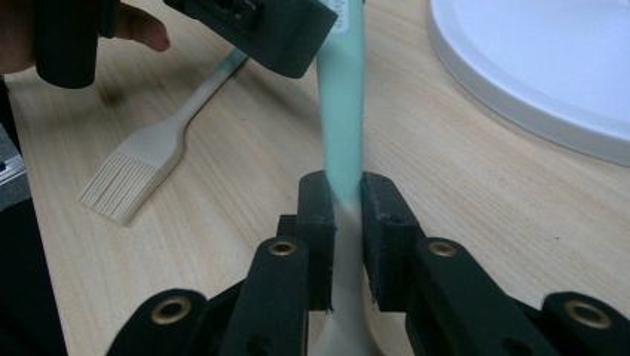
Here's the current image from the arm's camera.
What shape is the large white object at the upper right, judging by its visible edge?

Round, with a curved rim

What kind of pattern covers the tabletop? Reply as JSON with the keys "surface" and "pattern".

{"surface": "tabletop", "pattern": "wood grain"}

At what distance from the camera does the point at (x=609, y=63) appear? (in cm) A rough figure will do. Leave out the unit.

14

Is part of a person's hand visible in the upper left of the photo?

Yes, it is

